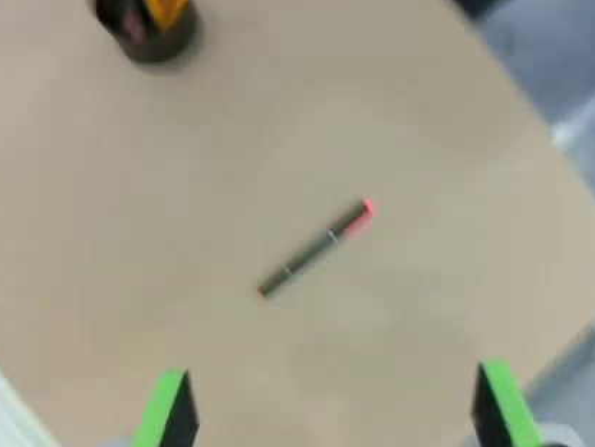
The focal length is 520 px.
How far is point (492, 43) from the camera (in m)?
1.476
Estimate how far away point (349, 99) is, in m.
0.487
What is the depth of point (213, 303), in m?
0.475
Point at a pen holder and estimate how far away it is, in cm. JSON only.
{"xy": [117, 2], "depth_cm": 39.8}
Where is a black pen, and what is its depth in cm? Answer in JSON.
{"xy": [360, 216], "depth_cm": 48.1}
